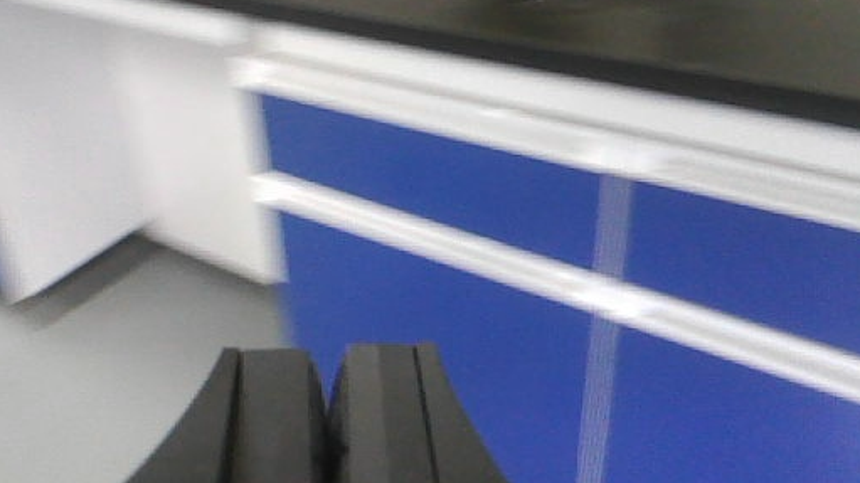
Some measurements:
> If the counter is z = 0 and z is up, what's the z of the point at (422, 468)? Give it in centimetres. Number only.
18.3
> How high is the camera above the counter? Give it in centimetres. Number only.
25.7
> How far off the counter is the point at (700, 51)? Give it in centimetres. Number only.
0.0
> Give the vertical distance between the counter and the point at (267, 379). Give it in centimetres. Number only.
17.9
